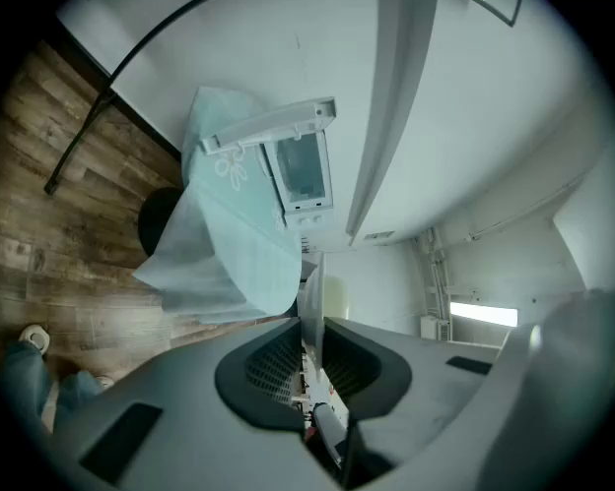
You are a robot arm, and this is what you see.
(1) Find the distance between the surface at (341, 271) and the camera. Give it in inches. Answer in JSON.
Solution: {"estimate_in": 138.0}
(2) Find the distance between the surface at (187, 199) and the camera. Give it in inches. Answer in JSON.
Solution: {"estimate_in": 9.0}
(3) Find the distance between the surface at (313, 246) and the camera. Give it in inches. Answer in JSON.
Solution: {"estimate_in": 134.4}
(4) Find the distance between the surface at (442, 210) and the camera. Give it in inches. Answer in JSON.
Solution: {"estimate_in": 69.5}
